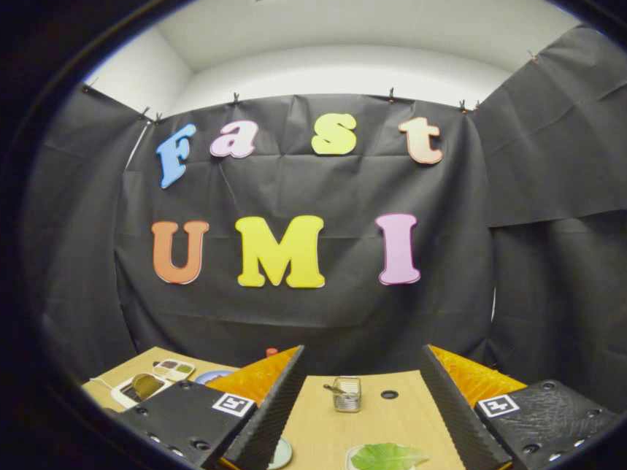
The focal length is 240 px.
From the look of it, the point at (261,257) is 92.5 cm from the camera.
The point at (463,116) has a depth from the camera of 84.2 cm.
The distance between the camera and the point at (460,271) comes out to 79.2 cm.
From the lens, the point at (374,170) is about 90.7 cm away.
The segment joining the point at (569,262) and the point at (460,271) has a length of 46.5 cm.
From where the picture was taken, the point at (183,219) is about 96.9 cm away.
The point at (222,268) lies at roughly 93.2 cm from the camera.
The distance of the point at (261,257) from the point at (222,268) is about 18.9 cm.
